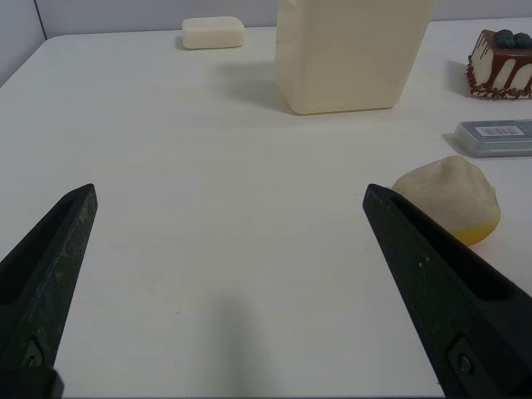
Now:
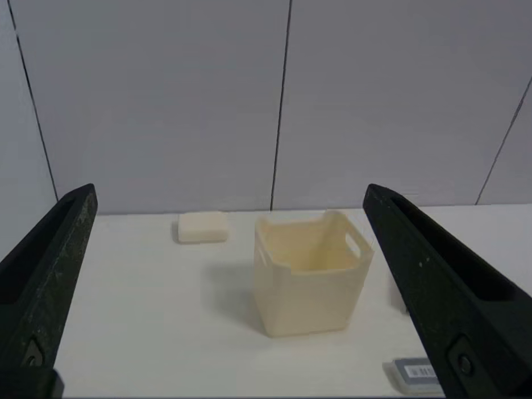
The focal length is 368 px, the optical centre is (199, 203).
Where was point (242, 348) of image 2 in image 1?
[263, 126]
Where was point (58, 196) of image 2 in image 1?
[40, 13]
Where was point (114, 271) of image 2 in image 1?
[107, 74]
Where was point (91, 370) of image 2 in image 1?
[76, 150]
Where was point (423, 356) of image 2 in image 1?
[496, 125]
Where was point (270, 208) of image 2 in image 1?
hidden
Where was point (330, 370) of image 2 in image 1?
[375, 140]
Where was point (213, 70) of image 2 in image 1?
out of view
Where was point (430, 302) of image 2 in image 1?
on the gripper
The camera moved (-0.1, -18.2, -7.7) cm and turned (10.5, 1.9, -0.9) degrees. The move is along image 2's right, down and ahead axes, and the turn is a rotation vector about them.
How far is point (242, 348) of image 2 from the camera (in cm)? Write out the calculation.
Match in image 1: (263, 126)
Lens distortion: small
Without the rotation = (263, 126) rotated by (-10.5, -1.9, 0.9) degrees = (250, 196)
Disparity in y = 196 - 348 = -152 px
Pixels from centre = 196 - 203 = -7 px
Depth = (focal length × move down - pixels from centre × move ahead) / disparity = (368 × (-18.2) - (-7) × (-7.7)) / (-152) = (-6697.6 - 53.9) / (-152) = -6751.5 / (-152) = 44.4 cm
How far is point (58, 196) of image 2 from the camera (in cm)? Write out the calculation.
Match in image 1: (40, 13)
Lens distortion: small
Without the rotation = (40, 13) rotated by (-10.5, -1.9, 0.9) degrees = (40, 88)
Disparity in y = 88 - 196 = -108 px
Pixels from centre = 88 - 203 = -115 px
Depth = (focal length × move down - pixels from centre × move ahead) / disparity = (368 × (-18.2) - (-115) × (-7.7)) / (-108) = (-6697.6 - 885.5) / (-108) = -7583.1 / (-108) = 70.2 cm
